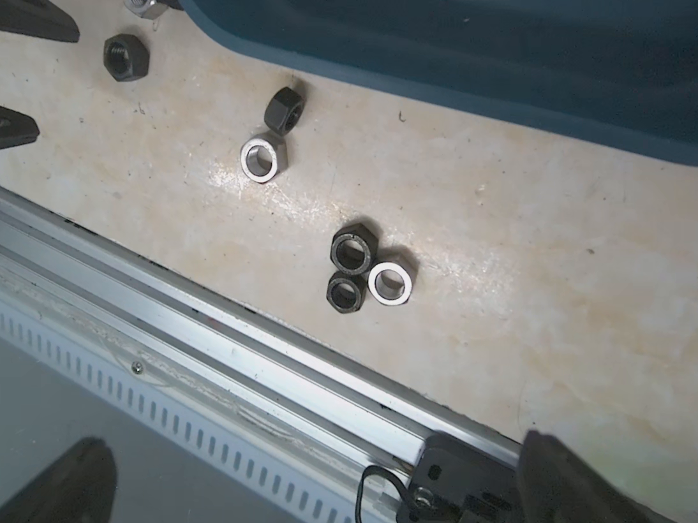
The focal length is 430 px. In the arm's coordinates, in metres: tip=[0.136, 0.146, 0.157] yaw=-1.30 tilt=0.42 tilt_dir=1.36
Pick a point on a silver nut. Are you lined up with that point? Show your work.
Silver nut: at (141, 3)
Going straight down, the gripper lands at: (425, 226)
Error right in the picture: about -0.170 m
Error up in the picture: about 0.109 m
Picture right, in the arm's axes = (cos(yaw), sin(yaw)) = (cos(-1.30), sin(-1.30)) = (0.267, -0.964)
Picture up, in the arm's axes = (-sin(yaw), cos(yaw)) = (0.964, 0.267)
Move = error right * picture right + error up * picture up = -0.170 * (0.267, -0.964) + 0.109 * (0.964, 0.267) = (0.060, 0.193) m
New position = tip + move = (0.136, 0.146) + (0.060, 0.193) = (0.196, 0.339) m
Distance to move = sqrt(0.060^2 + 0.193^2) = 0.202 m
Lined up (within 0.02 m)? 0.202 >= 0.02, so no
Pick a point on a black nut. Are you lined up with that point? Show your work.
Black nut: at (124, 56)
Going straight down, the gripper lands at: (425, 226)
Error right in the picture: about -0.186 m
Error up in the picture: about 0.082 m
Picture right, in the arm's axes = (cos(yaw), sin(yaw)) = (cos(-1.30), sin(-1.30)) = (0.267, -0.964)
Picture up, in the arm's axes = (-sin(yaw), cos(yaw)) = (0.964, 0.267)
Move = error right * picture right + error up * picture up = -0.186 * (0.267, -0.964) + 0.082 * (0.964, 0.267) = (0.029, 0.201) m
New position = tip + move = (0.136, 0.146) + (0.029, 0.201) = (0.165, 0.347) m
Distance to move = sqrt(0.029^2 + 0.201^2) = 0.203 m
Lined up (within 0.02 m)? 0.203 >= 0.02, so no
